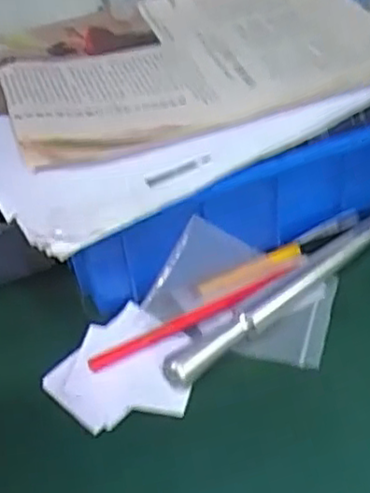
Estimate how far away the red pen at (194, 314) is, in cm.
43.9
